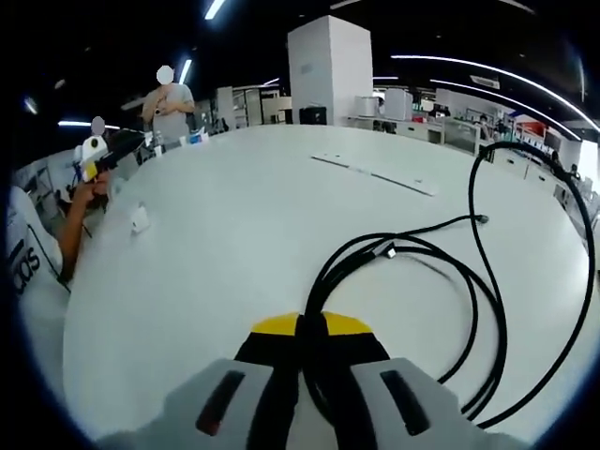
What's the range from the camera to the surface at (x=381, y=336)? Answer in centimeters.
About 10.9 cm.
From this vantage point, how far off is the white desk at (x=234, y=244)? Answer in centimeters.
About 20.1 cm.
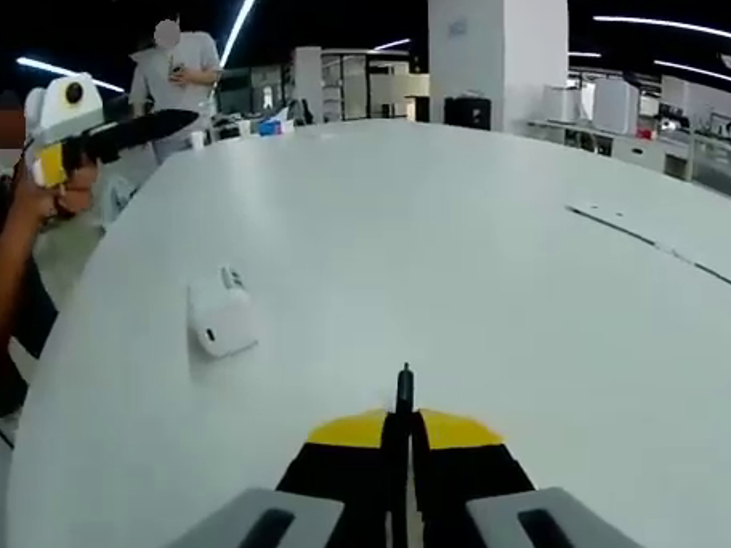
What's the range from the camera to the surface at (x=122, y=321)? Answer in centimeters.
About 21.3 cm.
From this vantage point, how far off is the surface at (x=666, y=313)? Answer in centimeters.
About 17.2 cm.
